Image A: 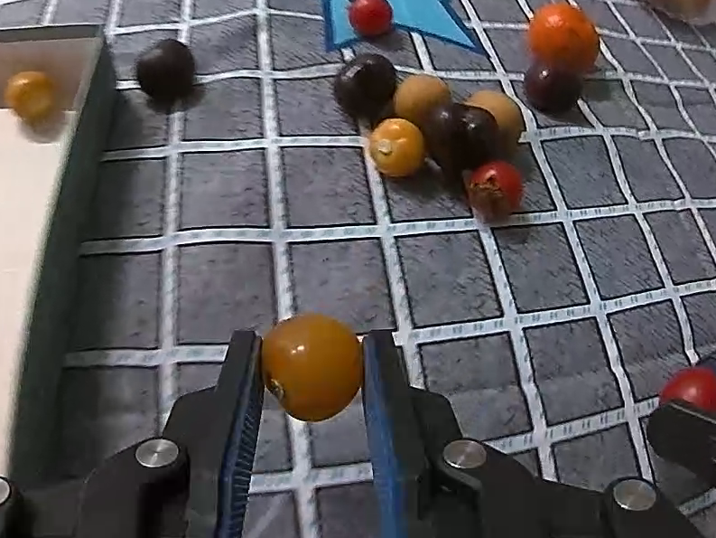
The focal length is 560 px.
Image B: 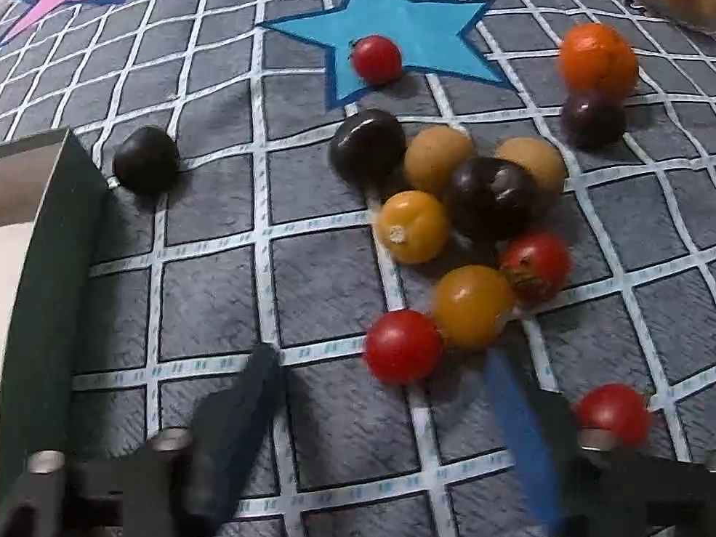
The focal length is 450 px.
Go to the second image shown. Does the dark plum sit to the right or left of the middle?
Right
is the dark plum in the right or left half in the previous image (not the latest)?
Left
